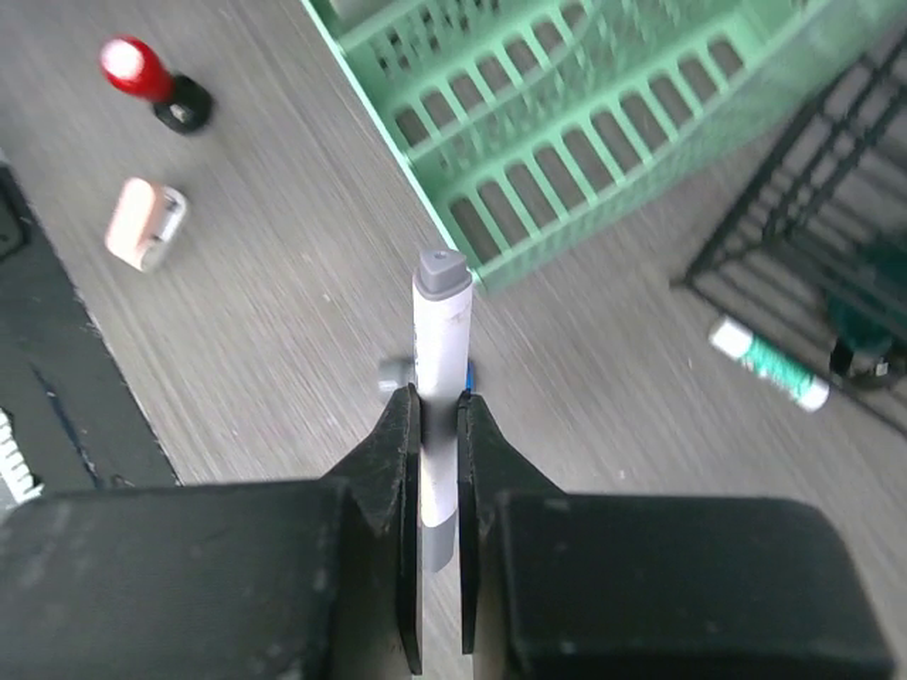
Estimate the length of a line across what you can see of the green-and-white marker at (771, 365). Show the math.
Actual size: about 8.4 cm
Endpoints: (715, 326), (823, 402)
Size in pixels = sqrt((823 - 715)^2 + (402 - 326)^2) = 132 px
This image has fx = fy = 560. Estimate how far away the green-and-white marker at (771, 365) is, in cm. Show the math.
Distance from the camera = focal length * actual size / size in pixels = 560 * 8.4 / 132 = 35.6 cm
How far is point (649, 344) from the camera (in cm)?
38.9
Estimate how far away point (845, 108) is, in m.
0.38
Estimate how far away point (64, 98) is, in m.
0.44
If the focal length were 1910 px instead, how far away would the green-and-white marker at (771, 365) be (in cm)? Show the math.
Distance from the camera = focal length * actual size / size in pixels = 1910 * 8.4 / 132 = 121.5 cm
